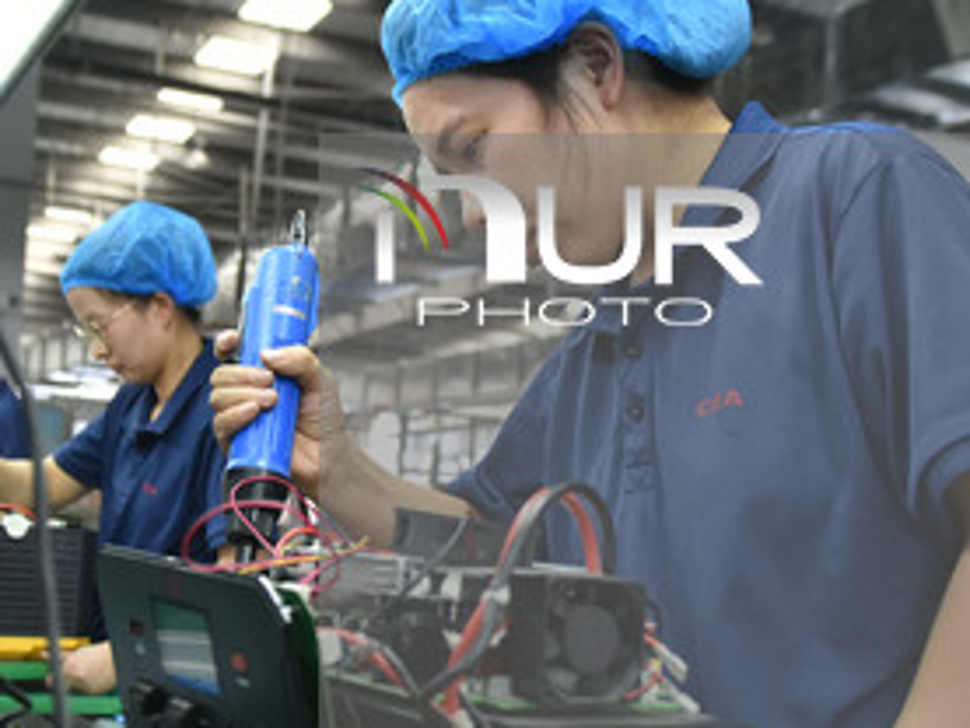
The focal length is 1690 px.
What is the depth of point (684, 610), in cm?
124.2
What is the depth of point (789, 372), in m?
1.17
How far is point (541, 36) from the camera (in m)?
1.25
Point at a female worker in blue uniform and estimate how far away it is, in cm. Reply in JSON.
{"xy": [782, 470], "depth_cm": 116.9}
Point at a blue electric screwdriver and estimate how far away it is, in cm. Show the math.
Pixel: (278, 425)
Edges: (246, 558), (299, 211)
Apparent size = √((299 − 246)² + (558 − 211)²) = 351 px
Physical size ≈ 26.1 cm
Depth = focal length × physical size ÷ apparent size = 1690 × 26.1 ÷ 351 = 125.7 cm
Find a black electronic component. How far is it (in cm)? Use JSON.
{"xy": [513, 694], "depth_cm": 91.6}
